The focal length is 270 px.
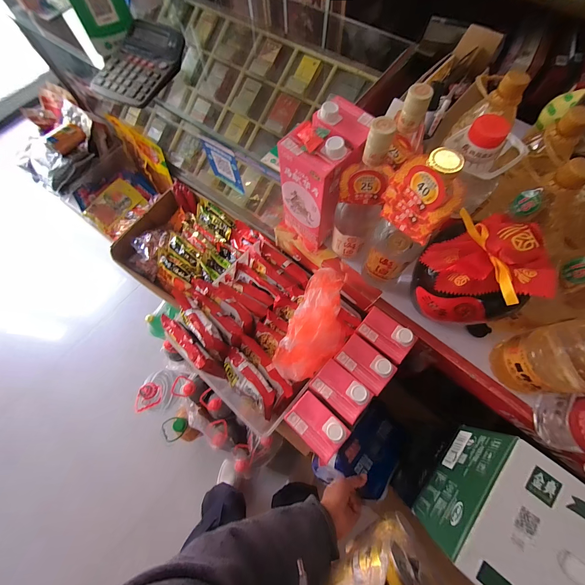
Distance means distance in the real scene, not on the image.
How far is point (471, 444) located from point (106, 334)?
1.648 meters

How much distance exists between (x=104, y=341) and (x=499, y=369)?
1700 millimetres

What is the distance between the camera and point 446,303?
0.369m

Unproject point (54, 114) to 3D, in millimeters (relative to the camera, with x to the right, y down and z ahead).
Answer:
(-882, -659, 1009)

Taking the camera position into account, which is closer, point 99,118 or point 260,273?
point 260,273

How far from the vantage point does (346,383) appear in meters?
0.448

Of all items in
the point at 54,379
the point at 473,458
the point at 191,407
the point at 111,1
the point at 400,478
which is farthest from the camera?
the point at 54,379

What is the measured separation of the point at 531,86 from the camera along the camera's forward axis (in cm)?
95.1

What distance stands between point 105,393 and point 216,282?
1451mm

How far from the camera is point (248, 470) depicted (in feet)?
2.818

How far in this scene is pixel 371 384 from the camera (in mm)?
443

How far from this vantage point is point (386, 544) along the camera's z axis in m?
0.353

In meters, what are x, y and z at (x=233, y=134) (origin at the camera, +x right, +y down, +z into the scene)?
(-0.173, -0.467, 0.806)

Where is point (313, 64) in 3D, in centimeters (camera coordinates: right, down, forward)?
(5.5, -60.5, 72.2)

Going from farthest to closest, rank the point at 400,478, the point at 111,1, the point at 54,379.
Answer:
the point at 54,379, the point at 111,1, the point at 400,478

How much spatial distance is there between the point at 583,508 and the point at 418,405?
15.51 inches

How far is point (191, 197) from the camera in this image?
0.904 m

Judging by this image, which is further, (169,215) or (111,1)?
(169,215)

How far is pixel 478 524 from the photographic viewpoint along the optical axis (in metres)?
0.304

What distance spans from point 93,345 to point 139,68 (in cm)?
135.8

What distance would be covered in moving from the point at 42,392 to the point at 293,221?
170.7 centimetres

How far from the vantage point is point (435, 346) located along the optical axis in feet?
1.552
